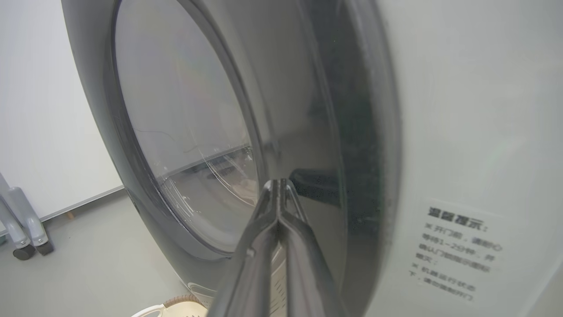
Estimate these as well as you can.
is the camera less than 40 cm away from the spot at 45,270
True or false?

False

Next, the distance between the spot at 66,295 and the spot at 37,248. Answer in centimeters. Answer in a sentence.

Going straight from the spot at 66,295 to the spot at 37,248 covers 32.4 cm.

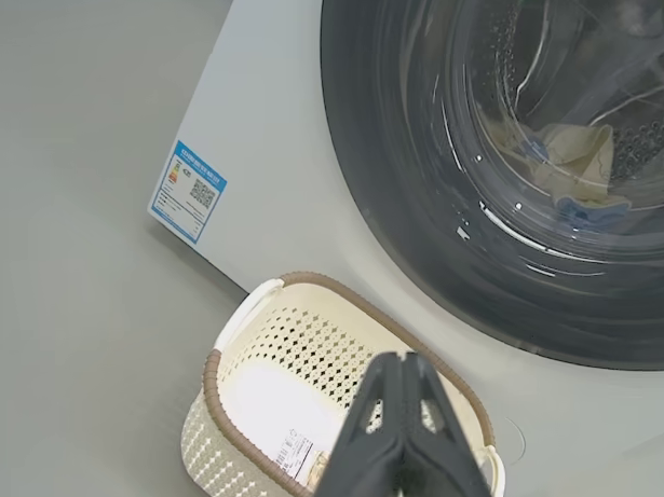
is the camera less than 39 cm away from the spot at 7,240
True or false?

False

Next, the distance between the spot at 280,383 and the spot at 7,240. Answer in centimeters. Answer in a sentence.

Going straight from the spot at 280,383 to the spot at 7,240 covers 31.4 cm.

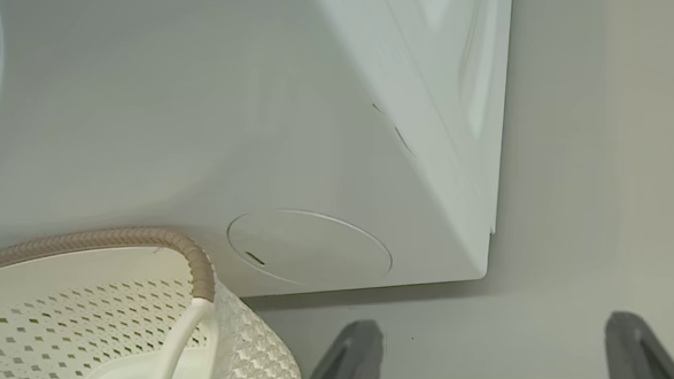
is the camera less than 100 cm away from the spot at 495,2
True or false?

True

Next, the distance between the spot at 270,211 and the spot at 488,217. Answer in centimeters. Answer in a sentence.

Going straight from the spot at 270,211 to the spot at 488,217 covers 15.0 cm.

